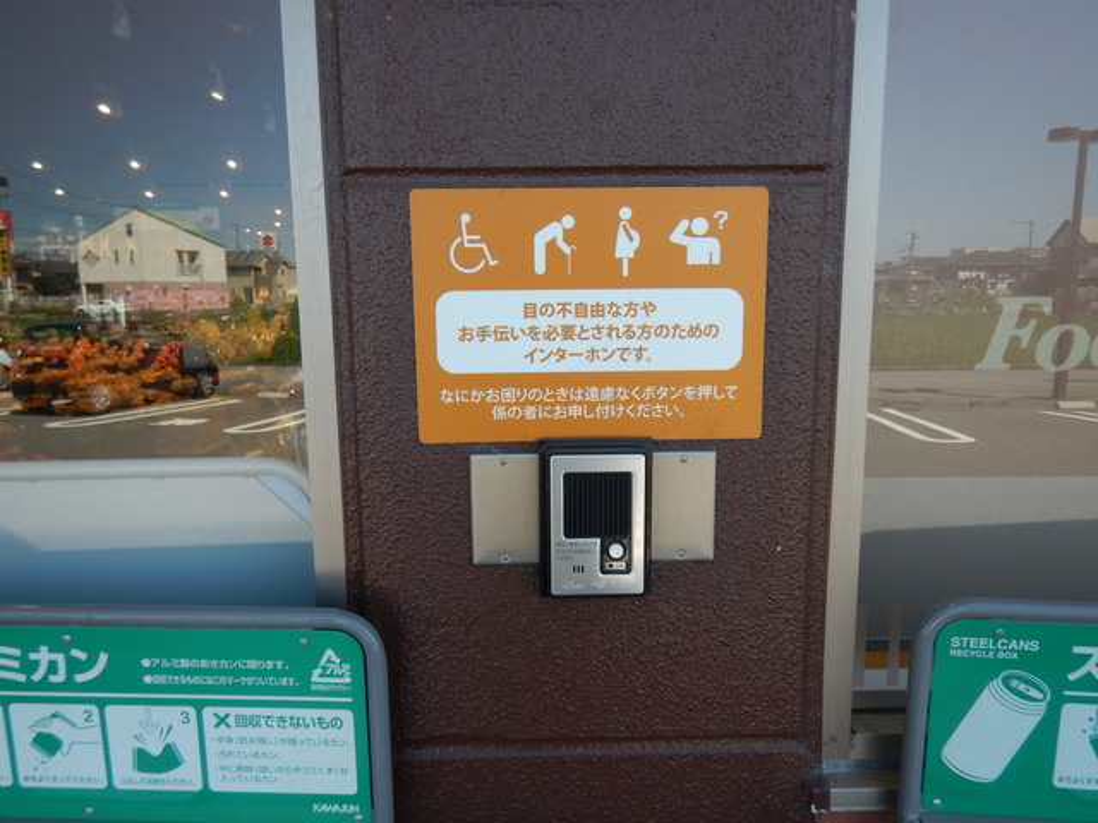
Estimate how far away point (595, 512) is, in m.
0.648
